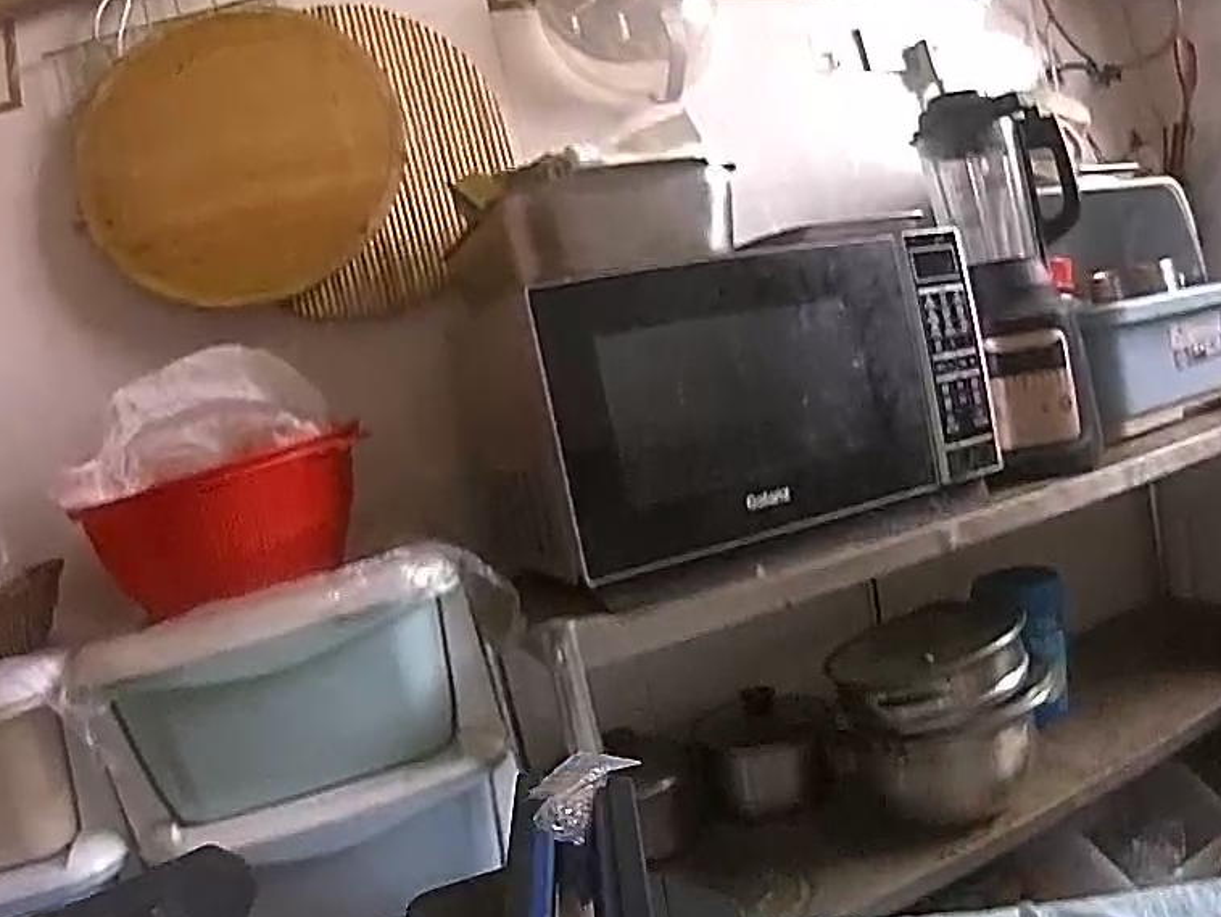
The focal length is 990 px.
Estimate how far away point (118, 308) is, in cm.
101.4
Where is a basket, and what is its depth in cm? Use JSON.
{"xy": [261, 519], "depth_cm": 79.8}
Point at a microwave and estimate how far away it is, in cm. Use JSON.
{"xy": [646, 418], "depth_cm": 83.8}
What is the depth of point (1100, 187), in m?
1.193
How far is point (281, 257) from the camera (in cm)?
103.0
